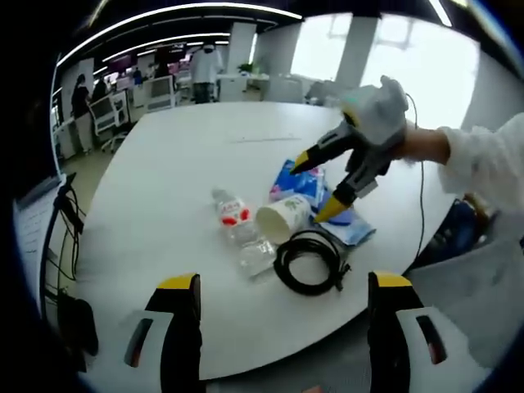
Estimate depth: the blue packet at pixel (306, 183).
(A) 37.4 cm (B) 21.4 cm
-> A
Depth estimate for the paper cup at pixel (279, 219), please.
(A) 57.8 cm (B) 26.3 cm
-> B
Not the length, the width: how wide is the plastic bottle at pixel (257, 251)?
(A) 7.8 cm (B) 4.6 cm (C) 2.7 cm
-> B
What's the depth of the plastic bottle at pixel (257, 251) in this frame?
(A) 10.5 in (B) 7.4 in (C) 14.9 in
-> A
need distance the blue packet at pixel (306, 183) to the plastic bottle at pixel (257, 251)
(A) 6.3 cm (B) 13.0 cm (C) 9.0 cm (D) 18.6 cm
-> D
